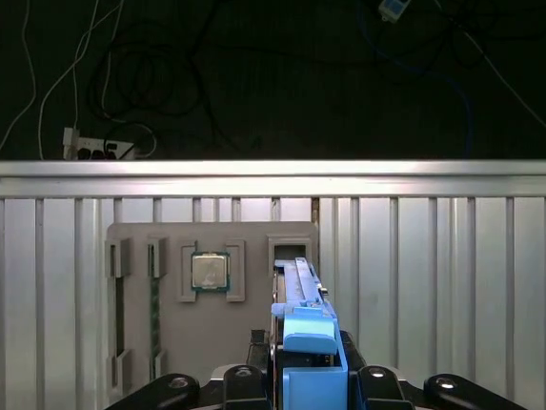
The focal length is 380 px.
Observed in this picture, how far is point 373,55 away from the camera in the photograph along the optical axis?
120.2 cm

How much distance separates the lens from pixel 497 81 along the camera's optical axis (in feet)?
3.954

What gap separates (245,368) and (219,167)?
0.283 m

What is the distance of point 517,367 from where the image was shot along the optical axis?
380 millimetres

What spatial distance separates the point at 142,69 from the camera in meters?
1.214

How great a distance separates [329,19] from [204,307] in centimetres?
111.1

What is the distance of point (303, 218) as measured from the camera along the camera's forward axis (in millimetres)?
381

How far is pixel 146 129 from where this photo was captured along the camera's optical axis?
1.216 metres

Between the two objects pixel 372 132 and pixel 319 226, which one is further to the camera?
pixel 372 132

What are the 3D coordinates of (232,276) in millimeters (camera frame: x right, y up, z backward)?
(-38, -68, -364)

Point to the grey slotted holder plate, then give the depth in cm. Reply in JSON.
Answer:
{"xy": [212, 348], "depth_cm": 37.4}

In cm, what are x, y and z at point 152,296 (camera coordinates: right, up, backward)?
(-11.3, -8.6, -35.7)

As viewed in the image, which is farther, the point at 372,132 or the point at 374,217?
the point at 372,132

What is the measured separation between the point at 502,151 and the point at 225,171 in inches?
45.79

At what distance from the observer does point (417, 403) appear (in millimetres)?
106

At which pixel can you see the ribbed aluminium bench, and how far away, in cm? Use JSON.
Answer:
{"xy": [451, 301], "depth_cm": 38.1}

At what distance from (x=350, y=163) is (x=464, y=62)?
1075 mm

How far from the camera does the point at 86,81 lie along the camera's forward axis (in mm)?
1220

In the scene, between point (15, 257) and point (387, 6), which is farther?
point (387, 6)
